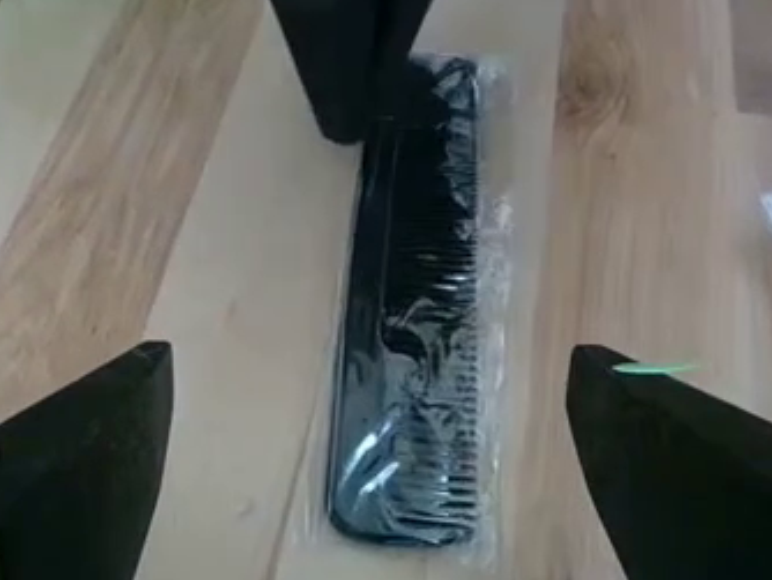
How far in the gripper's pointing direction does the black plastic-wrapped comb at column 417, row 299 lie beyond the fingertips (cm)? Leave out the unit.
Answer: 6.1
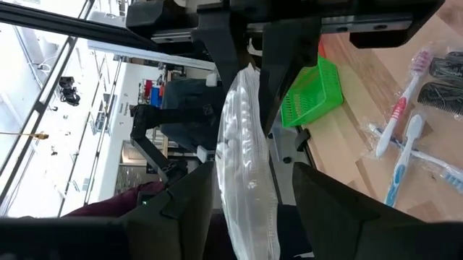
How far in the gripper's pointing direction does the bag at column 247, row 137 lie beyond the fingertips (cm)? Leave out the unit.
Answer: 1.2
